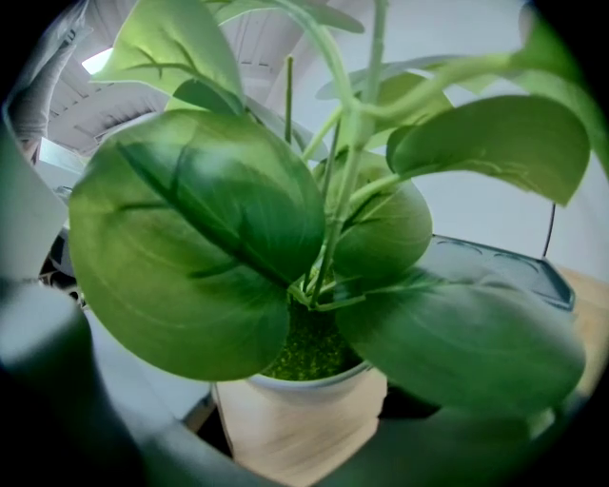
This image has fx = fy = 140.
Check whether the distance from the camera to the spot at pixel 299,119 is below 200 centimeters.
Yes
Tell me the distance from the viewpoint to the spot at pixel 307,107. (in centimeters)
Around 100.9 centimeters
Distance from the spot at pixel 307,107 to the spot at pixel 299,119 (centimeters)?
Around 16.7 centimeters
